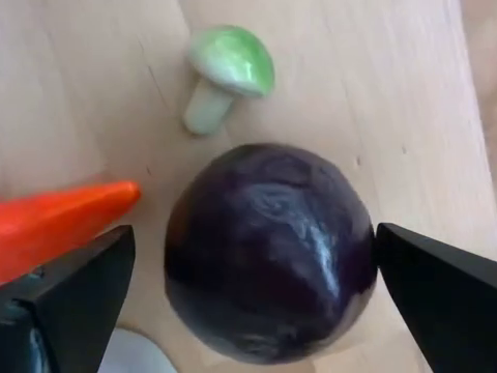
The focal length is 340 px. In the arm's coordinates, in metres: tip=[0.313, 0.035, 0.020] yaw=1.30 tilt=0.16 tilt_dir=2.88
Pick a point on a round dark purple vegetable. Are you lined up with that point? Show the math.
Round dark purple vegetable: at (271, 267)
Spot straight below the gripper: (252, 244)
Offset right in the image ≈ 0.002 m
Offset up in the image ≈ 0.006 m (as if seen from straight overhead; perspective puts the point's pixel below the landing spot)
Image right, in the arm's axes = (cos(yaw), sin(yaw)) = (cos(1.30), sin(1.30)) = (0.267, 0.964)
Image up, in the arm's axes = (-sin(yaw), cos(yaw)) = (-0.964, 0.267)
Move = offset right * image right + offset up * image up = 0.002 * (0.267, 0.964) + 0.006 * (-0.964, 0.267) = (-0.005, 0.004) m
Target = tip + move = (0.313, 0.035) + (-0.005, 0.004) = (0.308, 0.039) m
Length of the move = sqrt((-0.005)^2 + 0.004^2) = 0.006 m
Lined up (within 0.02 m)? 0.006 < 0.02, so yes
